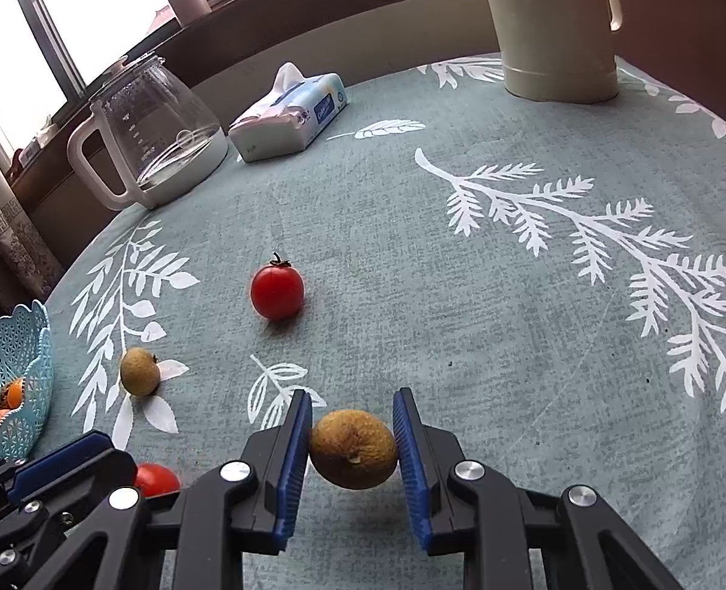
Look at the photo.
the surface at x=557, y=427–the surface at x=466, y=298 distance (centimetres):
7.3
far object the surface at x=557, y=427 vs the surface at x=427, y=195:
surface at x=427, y=195
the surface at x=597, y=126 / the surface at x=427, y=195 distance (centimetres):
15.9
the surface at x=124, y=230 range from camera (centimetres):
41.7
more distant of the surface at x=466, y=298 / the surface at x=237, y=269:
surface at x=237, y=269
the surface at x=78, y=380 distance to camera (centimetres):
23.5
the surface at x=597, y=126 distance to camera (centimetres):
23.1
